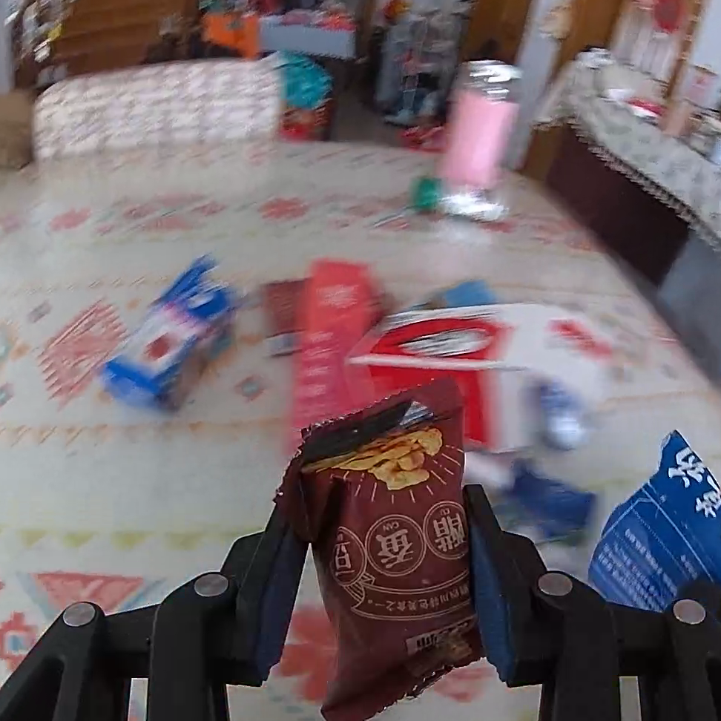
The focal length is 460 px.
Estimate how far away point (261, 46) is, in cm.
213.6
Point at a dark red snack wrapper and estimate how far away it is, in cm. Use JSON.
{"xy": [371, 483], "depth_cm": 10.1}
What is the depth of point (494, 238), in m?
0.493
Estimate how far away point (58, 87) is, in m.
0.470
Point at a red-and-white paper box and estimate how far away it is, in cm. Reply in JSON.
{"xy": [495, 349], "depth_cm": 20.6}
